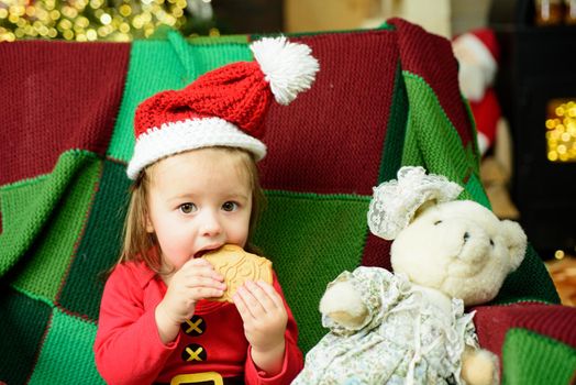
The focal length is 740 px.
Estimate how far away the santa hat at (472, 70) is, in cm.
268.6
